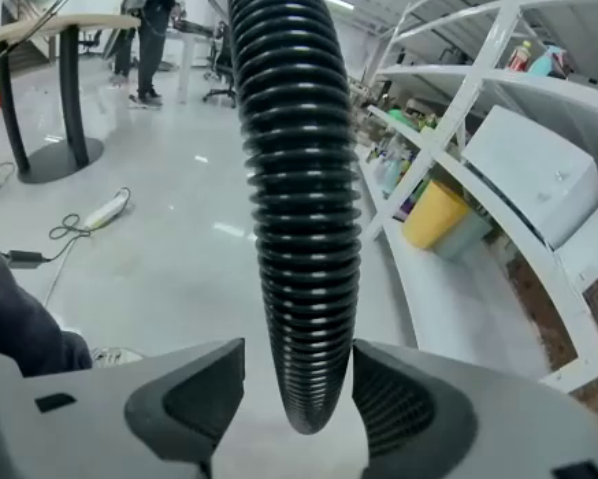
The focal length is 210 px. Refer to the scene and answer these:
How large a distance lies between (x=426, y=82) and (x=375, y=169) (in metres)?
0.792

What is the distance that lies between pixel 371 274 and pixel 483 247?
728 mm

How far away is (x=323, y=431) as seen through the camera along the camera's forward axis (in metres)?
0.438

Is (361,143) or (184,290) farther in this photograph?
(361,143)

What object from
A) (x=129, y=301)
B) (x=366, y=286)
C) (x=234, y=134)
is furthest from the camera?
(x=234, y=134)

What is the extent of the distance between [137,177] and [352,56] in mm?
6387

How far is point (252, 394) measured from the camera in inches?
18.17

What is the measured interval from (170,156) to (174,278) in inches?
35.40

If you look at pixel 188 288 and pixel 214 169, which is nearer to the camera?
pixel 188 288

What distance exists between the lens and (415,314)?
2.146 feet

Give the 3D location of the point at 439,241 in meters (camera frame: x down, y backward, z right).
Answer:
(0.008, -0.923, 0.701)

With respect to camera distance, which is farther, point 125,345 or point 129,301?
point 129,301

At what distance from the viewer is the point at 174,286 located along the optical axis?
23.31 inches

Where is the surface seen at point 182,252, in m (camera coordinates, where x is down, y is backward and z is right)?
(0.046, -0.690, -0.419)

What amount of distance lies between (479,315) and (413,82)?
188.3 centimetres

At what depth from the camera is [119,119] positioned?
4.289 feet

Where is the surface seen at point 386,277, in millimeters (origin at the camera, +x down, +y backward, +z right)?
(185, -977, 434)

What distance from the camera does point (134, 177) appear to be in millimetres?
880

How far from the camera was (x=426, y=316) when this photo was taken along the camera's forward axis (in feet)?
2.085

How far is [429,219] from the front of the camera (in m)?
0.842

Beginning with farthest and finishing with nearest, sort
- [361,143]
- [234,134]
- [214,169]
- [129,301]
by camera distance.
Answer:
[361,143]
[234,134]
[214,169]
[129,301]

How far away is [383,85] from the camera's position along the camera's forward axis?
2625 mm

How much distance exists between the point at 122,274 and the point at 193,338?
32.6cm
